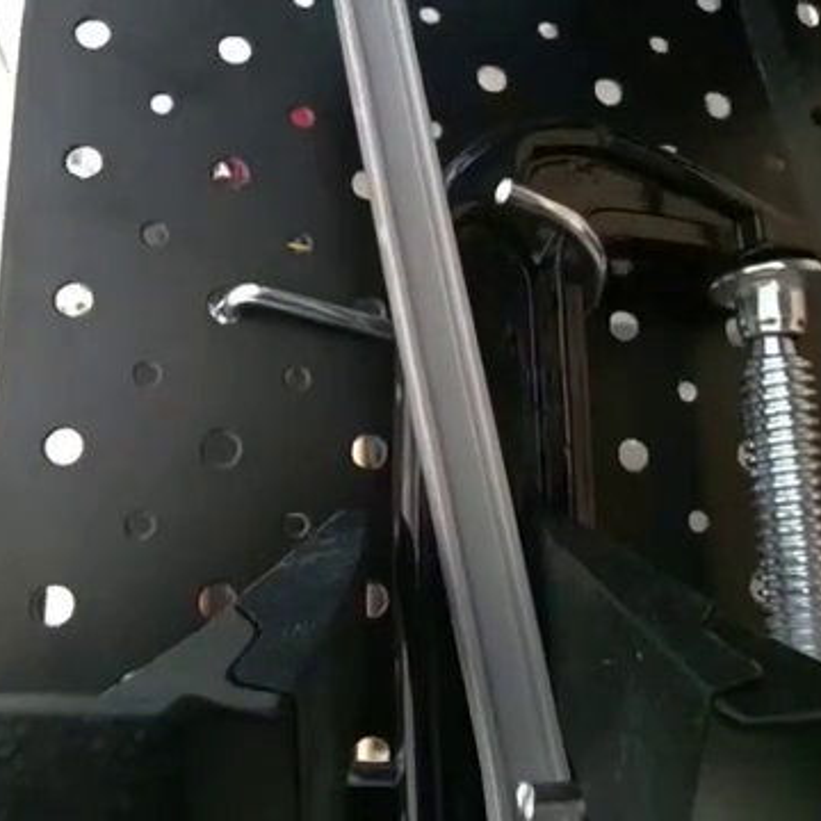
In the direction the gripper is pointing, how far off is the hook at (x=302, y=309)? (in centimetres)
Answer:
Ignoring sideways offset, the hook at (x=302, y=309) is ahead of the fingertips along the gripper's pointing direction by 3.0 centimetres.
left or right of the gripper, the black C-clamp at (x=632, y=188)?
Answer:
In the photo, the black C-clamp at (x=632, y=188) is found to the right of the gripper.
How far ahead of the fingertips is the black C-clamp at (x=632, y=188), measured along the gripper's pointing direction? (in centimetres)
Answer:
The forward offset of the black C-clamp at (x=632, y=188) from the gripper's fingertips along the tool axis is 4.4 centimetres.
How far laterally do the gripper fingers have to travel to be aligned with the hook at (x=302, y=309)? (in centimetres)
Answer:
The left-right offset of the hook at (x=302, y=309) with respect to the end effector is 2.6 centimetres to the left.
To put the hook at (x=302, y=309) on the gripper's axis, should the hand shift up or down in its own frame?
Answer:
In the end effector's frame, the vertical direction toward the hook at (x=302, y=309) is up.
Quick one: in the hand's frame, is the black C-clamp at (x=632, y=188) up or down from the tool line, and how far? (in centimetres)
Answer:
For the arm to point straight at the black C-clamp at (x=632, y=188), its up/down shift in gripper coordinates is 4.9 centimetres up.
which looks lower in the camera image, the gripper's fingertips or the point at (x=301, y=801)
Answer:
The point at (x=301, y=801) is lower in the camera image.
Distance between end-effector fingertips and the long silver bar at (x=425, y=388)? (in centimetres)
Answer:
From the fingertips, the distance to the long silver bar at (x=425, y=388) comes to 2.5 centimetres.
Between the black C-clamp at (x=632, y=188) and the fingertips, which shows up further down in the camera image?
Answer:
The fingertips are further down in the camera image.
